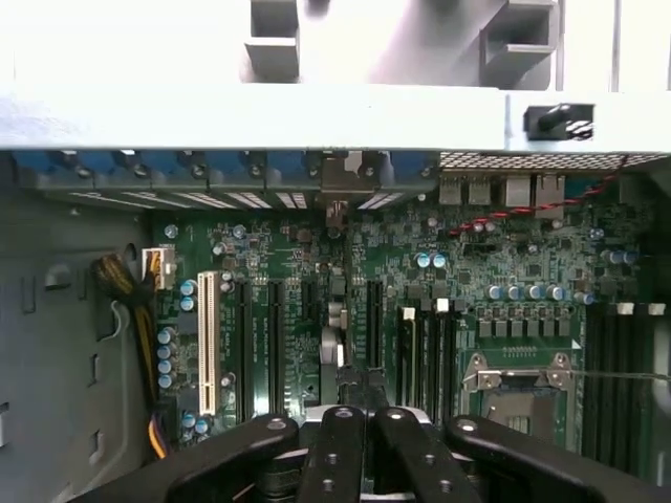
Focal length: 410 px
* **camera range to the spot at pixel (262, 393):** 25.7 cm.
* **distance the spot at pixel (262, 393) to the spot at pixel (406, 114):** 20.4 cm.
* **the spot at pixel (488, 253) distance to camera:** 26.2 cm.
